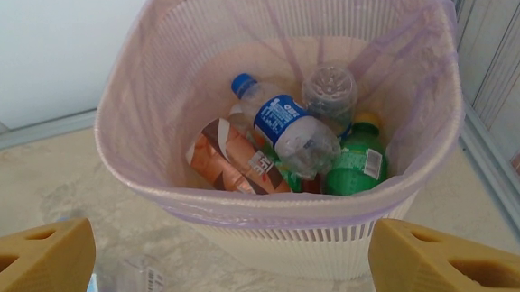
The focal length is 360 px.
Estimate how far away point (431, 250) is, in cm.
7.2
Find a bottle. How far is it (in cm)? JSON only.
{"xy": [360, 168], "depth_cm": 33.6}
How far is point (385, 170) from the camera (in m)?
0.341
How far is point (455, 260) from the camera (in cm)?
7.0
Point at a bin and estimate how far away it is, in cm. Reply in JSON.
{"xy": [273, 10], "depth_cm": 38.0}
